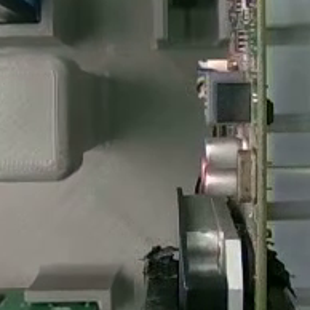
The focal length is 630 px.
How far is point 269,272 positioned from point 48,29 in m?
0.146

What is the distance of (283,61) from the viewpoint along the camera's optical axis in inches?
11.19

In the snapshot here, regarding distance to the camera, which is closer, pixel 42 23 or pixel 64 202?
pixel 42 23

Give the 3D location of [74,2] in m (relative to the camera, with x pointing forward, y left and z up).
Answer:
(0.275, 0.036, 0.067)

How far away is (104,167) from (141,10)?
0.072 metres

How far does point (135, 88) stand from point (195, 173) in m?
0.047

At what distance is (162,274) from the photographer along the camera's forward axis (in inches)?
5.64

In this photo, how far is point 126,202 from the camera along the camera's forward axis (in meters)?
0.288

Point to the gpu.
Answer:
(256,85)

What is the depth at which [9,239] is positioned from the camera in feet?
0.955

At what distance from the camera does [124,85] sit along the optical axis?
0.283 meters

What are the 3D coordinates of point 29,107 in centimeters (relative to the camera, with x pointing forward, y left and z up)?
(14.3, 2.8, 1.1)

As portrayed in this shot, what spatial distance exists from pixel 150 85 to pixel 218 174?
14.3 centimetres

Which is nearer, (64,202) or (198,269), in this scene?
(198,269)

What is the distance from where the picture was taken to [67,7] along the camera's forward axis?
10.46 inches

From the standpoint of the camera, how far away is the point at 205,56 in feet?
0.924

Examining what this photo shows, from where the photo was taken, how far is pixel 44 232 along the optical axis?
290 mm

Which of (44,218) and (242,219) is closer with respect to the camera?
(242,219)
